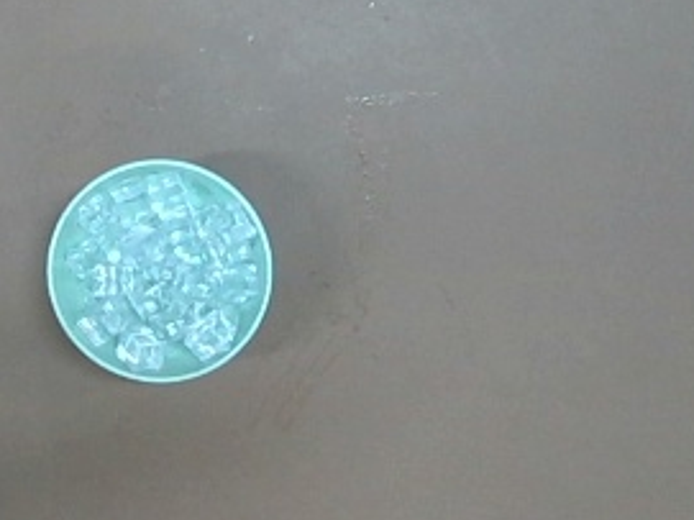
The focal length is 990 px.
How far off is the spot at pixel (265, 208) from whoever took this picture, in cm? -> 63.7
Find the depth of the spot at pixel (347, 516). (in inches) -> 26.4
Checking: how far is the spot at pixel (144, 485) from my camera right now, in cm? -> 65.3
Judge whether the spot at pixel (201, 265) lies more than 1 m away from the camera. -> no
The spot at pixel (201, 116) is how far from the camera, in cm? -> 62.5
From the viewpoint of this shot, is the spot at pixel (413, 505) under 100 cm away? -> yes
